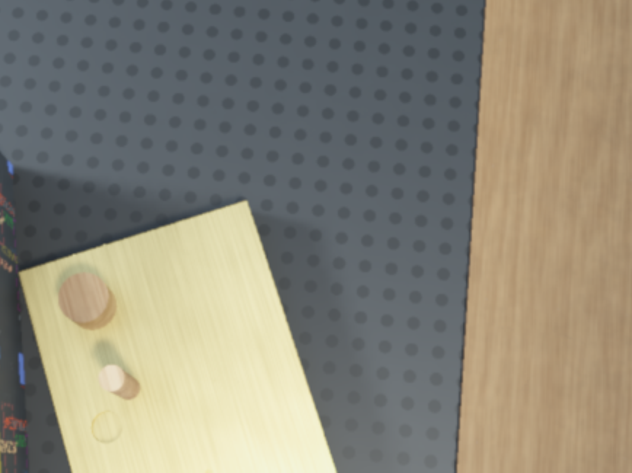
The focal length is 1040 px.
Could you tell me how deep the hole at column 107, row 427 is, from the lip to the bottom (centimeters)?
0.4

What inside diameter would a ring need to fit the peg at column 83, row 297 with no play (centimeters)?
2.5

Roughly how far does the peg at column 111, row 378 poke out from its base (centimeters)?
5.7

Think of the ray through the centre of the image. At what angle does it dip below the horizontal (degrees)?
77

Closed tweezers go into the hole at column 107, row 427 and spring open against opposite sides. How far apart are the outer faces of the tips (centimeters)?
1.6

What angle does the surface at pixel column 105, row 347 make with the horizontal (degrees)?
0

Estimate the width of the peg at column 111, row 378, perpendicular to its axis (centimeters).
1.2

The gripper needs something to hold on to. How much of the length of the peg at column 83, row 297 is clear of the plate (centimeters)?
2.8

